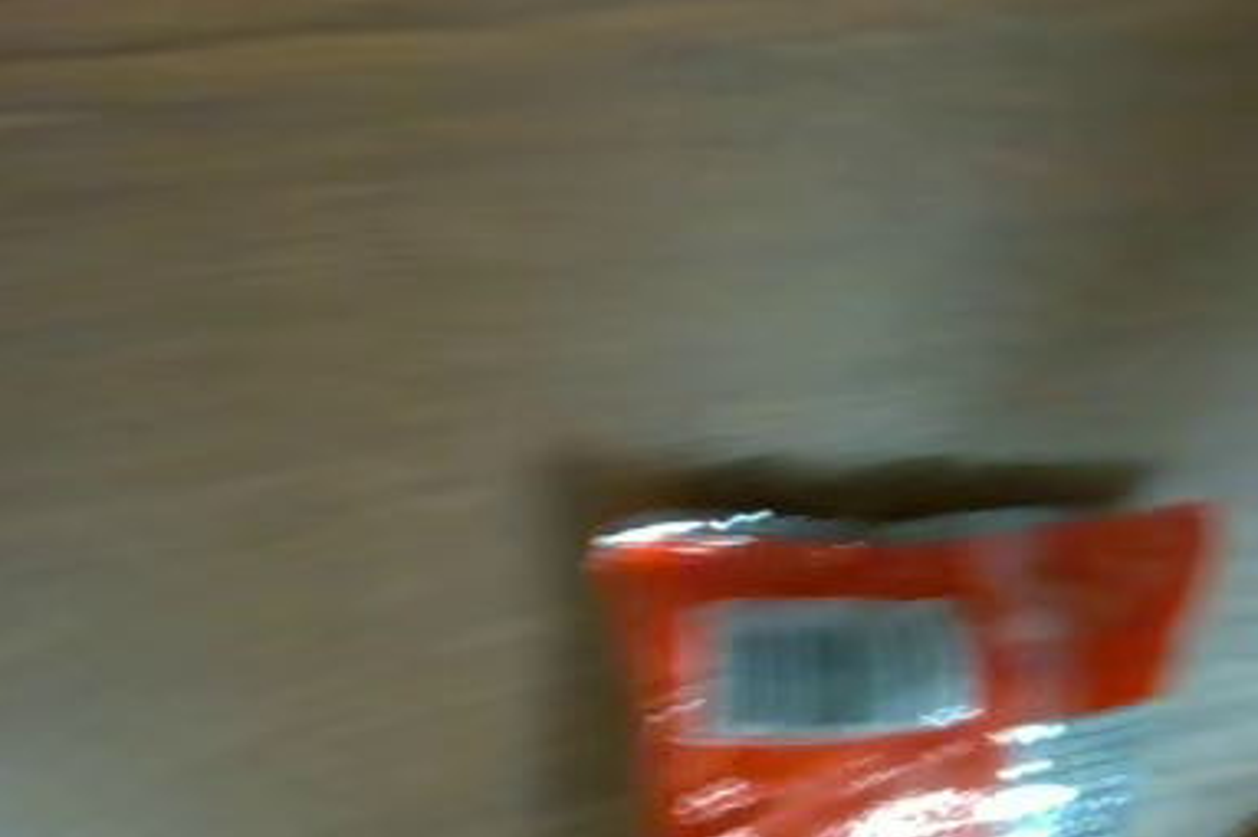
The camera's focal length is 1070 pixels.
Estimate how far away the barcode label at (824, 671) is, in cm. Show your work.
Real size ~ 4.2 cm
Edges: (714, 671), (973, 671)
Apparent size = 973 - 714 = 259 px
Distance = focal length * real size / apparent size = 1070 * 4.2 / 259 = 17.4 cm
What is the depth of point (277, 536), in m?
0.163
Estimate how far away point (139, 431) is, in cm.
15.0
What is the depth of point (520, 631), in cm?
18.1
